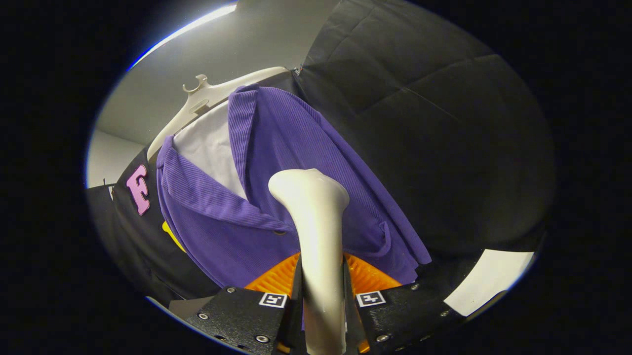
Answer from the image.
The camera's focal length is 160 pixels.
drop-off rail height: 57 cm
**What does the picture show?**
A gripper with orange fingers holds a smooth white object in front of a purple ribbed jacket on a white hanger, with black fabric behind.

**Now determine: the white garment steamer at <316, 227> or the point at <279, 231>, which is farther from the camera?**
point at <279, 231>

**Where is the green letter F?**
The F is pink, at left.

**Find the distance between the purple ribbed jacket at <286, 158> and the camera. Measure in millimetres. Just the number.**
224

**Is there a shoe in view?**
No, there is no shoe in view.

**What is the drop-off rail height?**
The drop-off rail height is 57 cm.

